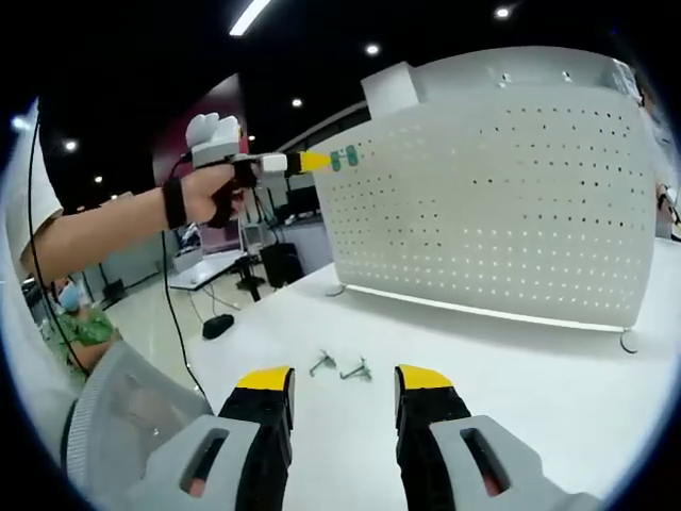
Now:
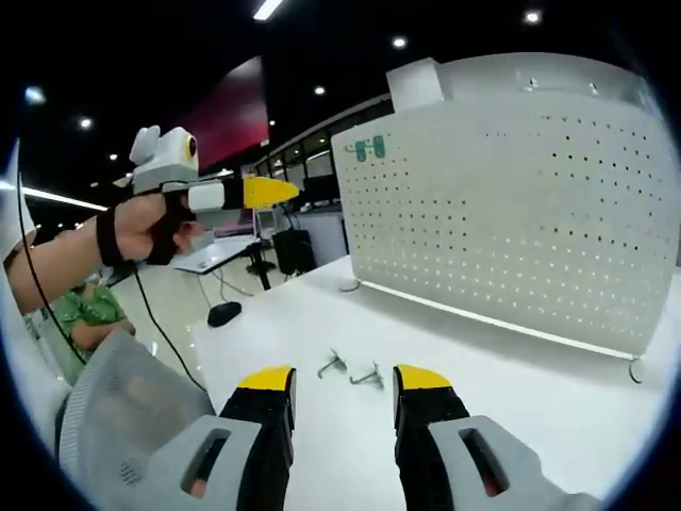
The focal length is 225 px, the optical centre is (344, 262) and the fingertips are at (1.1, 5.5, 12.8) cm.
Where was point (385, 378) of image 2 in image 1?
[373, 371]
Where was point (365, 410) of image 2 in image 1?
[356, 403]
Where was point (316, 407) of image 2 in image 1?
[310, 403]
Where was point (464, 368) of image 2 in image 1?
[451, 357]
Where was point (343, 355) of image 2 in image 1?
[332, 353]
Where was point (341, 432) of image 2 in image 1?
[334, 425]
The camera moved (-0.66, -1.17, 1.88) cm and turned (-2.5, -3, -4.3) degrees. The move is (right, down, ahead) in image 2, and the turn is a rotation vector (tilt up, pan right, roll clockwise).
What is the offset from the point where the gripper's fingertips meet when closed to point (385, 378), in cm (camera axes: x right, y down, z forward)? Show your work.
Match in image 1: (373, 371)
Lens distortion: too large to triangulate
Depth by eye ≈ 27.7 cm
Right of the camera ≈ 5.8 cm
Down from the camera ≈ 16.0 cm
From the fingertips = (right, down, depth) − fingertips = (5.8, 16.0, 27.7) − (1.1, 5.5, 12.8) = (4.7, 10.5, 14.9) cm
If I closed now, would that point be between the fingertips? no
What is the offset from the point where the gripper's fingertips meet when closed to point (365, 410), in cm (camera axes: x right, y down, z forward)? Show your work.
Match in image 1: (356, 403)
Lens distortion: too large to triangulate
Depth by eye ≈ 23.1 cm
Right of the camera ≈ 2.6 cm
Down from the camera ≈ 18.0 cm
From the fingertips = (right, down, depth) − fingertips = (2.6, 18.0, 23.1) − (1.1, 5.5, 12.8) = (1.5, 12.5, 10.3) cm
If I closed now, would that point be between the fingertips? no
